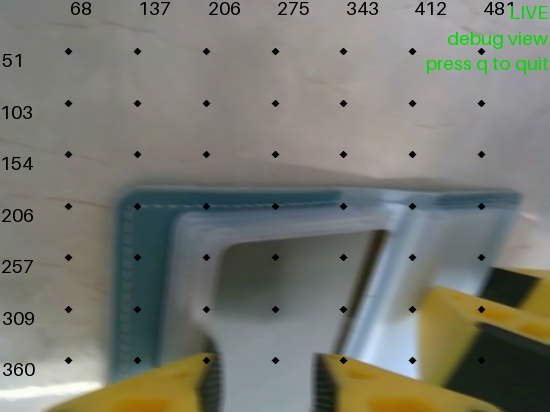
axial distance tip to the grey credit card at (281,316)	1.4 cm
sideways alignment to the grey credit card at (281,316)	right 0.3 cm
